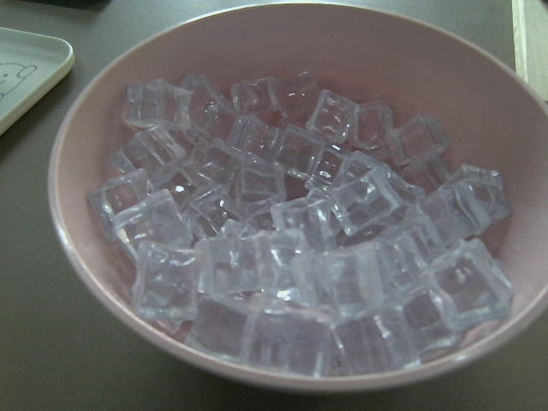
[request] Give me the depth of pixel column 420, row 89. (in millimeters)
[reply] About 223 mm.
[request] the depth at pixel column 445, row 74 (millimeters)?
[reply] Looks like 210 mm.
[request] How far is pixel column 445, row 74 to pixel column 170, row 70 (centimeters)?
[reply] That's roughly 14.7 cm.
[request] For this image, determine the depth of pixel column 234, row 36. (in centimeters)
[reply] Approximately 22.5 cm.
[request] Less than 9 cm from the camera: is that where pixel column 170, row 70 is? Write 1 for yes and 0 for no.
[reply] 0
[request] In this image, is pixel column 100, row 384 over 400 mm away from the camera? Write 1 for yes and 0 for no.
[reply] 0
